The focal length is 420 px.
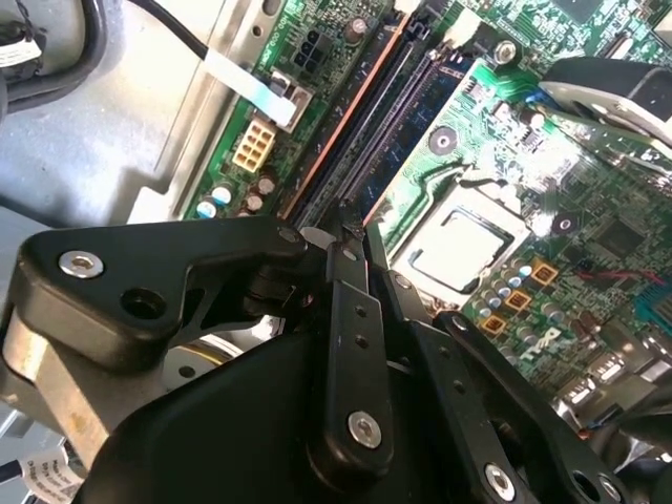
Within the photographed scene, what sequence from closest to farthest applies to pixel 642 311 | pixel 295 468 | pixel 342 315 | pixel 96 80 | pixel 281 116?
1. pixel 295 468
2. pixel 342 315
3. pixel 281 116
4. pixel 96 80
5. pixel 642 311

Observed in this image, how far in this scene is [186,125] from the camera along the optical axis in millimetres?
183

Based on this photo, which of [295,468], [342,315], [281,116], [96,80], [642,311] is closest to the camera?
[295,468]

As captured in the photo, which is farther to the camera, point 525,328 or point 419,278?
point 525,328

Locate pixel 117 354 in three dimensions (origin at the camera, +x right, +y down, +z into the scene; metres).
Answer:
(-0.035, 0.016, 0.066)

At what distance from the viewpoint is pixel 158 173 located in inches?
7.61

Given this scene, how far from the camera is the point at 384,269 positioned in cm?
13.5

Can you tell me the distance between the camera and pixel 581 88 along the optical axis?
0.12 metres

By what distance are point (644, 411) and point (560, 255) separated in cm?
7.7

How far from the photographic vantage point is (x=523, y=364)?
242 millimetres

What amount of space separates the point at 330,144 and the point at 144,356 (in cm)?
10.6

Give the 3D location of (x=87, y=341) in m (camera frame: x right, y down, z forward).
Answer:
(-0.039, 0.014, 0.065)

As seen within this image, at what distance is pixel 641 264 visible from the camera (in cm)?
21.0

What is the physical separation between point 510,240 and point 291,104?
120mm

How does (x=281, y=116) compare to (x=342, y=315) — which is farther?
(x=281, y=116)

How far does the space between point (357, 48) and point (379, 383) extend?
4.98 inches

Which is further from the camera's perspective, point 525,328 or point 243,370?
point 525,328

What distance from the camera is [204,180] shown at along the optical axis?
0.590 ft

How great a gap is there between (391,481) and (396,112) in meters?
0.13

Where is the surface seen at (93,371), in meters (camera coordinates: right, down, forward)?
(-0.039, 0.019, 0.066)

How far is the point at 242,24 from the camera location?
0.529ft

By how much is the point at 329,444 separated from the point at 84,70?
0.578ft

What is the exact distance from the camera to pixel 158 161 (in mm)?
191
